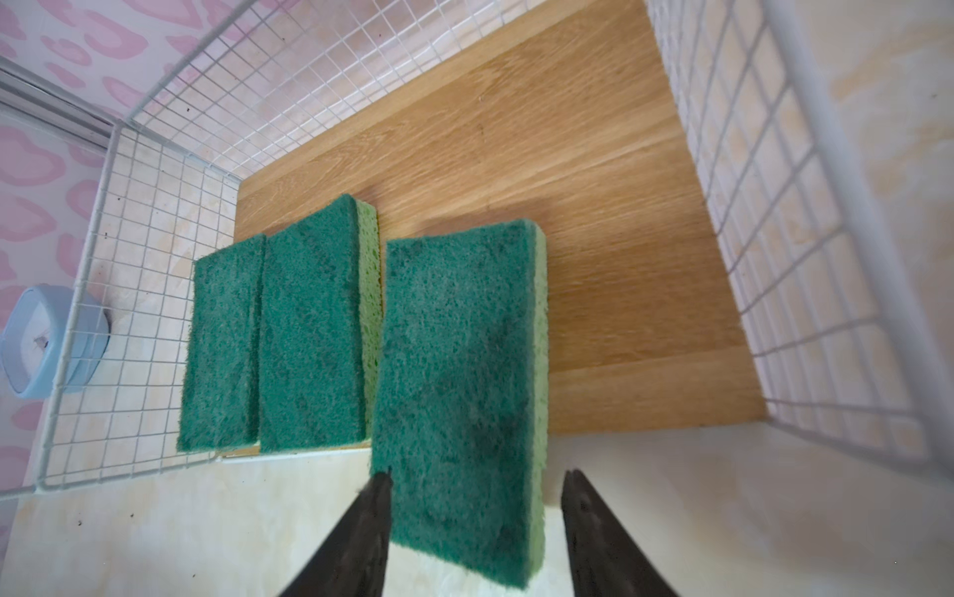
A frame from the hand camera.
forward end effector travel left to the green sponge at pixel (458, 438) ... 29 millimetres
